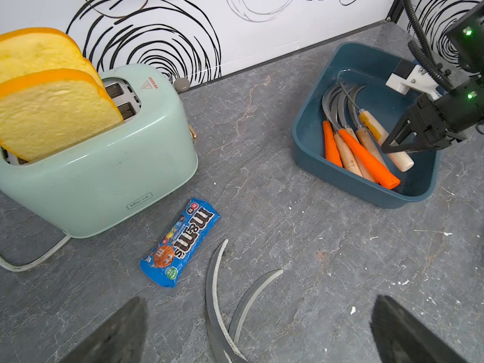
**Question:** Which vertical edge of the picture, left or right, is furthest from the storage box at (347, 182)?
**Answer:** left

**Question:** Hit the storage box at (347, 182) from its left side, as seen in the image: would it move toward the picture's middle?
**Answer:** no

